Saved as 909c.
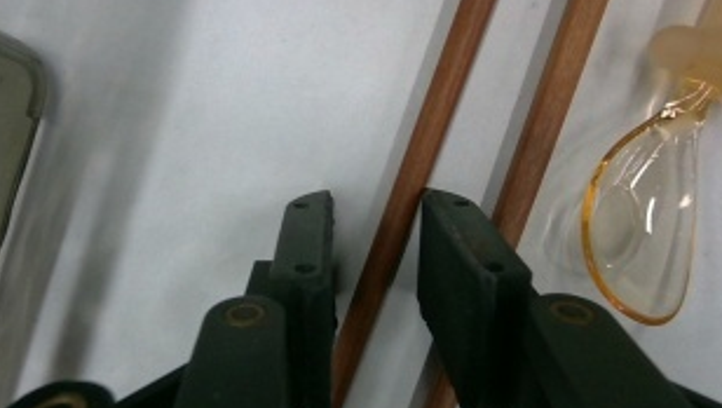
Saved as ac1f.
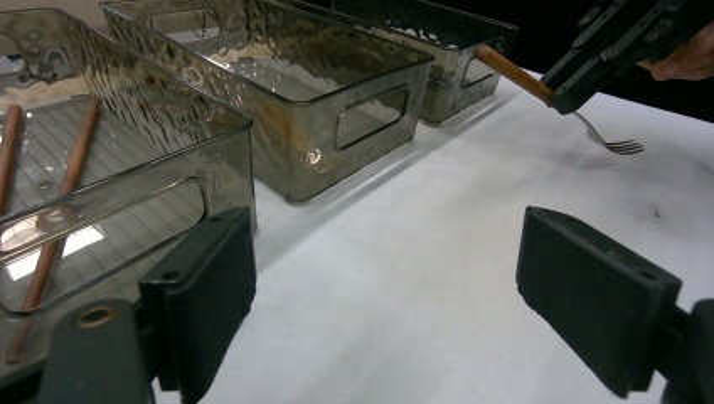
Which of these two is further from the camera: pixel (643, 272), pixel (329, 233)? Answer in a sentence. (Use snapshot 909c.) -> Pixel (643, 272) is the more distant one.
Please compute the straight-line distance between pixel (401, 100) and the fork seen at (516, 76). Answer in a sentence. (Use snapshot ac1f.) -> I'd say 10.1 cm.
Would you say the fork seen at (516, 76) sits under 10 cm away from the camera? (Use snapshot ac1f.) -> no
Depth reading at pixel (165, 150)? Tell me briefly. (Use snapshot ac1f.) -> 27.4 cm or so.
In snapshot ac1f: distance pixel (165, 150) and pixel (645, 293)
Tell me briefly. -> Around 29.2 cm.
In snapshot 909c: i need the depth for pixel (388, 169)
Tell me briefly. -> Roughly 11.2 cm from the viewpoint.
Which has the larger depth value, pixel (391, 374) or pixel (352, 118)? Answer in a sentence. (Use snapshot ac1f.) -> I'd go with pixel (352, 118).
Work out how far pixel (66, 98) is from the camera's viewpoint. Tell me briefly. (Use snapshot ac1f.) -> Maybe 33.4 cm.
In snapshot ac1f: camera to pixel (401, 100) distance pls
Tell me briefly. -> Roughly 32.9 cm from the viewpoint.
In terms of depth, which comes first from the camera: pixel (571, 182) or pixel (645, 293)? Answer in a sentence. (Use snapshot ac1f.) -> Pixel (645, 293) sits closer.
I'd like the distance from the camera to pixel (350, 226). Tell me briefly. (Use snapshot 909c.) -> 11.2 cm from the camera.
